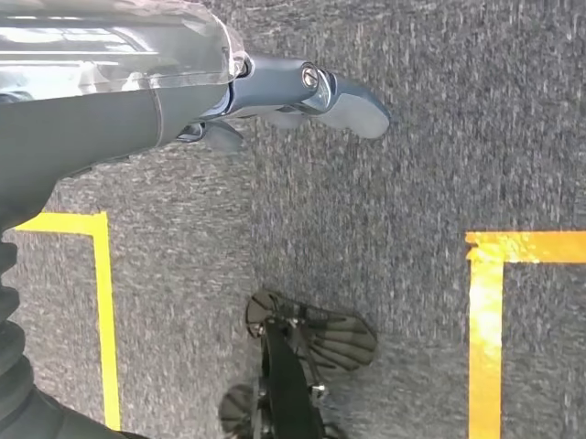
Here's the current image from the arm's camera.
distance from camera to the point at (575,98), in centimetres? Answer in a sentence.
The camera sees the point at (575,98) at a depth of 33.5 centimetres.
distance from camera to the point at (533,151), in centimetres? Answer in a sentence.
The camera sees the point at (533,151) at a depth of 35.0 centimetres.
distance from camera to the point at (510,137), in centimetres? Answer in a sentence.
The camera sees the point at (510,137) at a depth of 35.6 centimetres.
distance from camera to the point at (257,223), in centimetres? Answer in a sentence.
The camera sees the point at (257,223) at a depth of 45.9 centimetres.
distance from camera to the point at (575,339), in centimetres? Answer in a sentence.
The camera sees the point at (575,339) at a depth of 35.0 centimetres.
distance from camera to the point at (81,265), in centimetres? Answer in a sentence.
The camera sees the point at (81,265) at a depth of 57.3 centimetres.
